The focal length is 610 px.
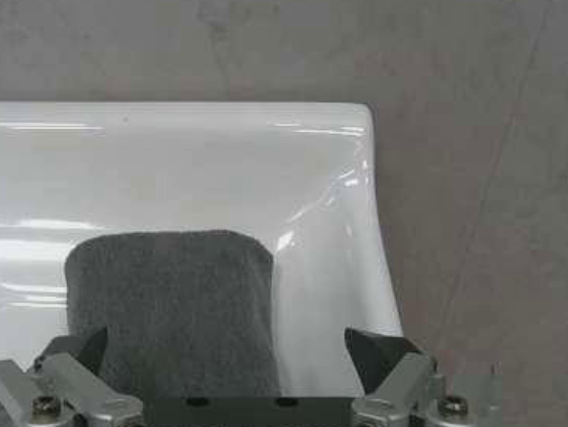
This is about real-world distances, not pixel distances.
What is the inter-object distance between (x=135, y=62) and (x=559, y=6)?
0.630ft

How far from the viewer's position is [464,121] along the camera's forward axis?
318 mm

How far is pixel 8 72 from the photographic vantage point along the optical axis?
282 millimetres

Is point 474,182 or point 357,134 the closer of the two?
point 357,134

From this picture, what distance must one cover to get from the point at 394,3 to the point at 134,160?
14.1 centimetres

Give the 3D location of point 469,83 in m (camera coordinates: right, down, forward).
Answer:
(0.088, -0.063, 0.303)

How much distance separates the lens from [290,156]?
0.296 metres

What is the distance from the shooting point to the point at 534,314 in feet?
1.436

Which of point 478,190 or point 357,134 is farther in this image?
point 478,190

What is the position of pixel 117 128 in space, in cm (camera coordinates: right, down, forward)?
(-8.3, -4.2, 29.0)

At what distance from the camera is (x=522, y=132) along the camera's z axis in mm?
325

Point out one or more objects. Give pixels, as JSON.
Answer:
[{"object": "towel", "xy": [171, 302]}]

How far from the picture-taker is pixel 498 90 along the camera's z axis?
1.006ft

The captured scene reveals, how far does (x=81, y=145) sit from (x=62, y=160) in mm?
13

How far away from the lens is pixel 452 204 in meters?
0.362

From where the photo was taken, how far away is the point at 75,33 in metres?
0.271

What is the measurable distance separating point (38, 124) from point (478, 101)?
0.219 metres
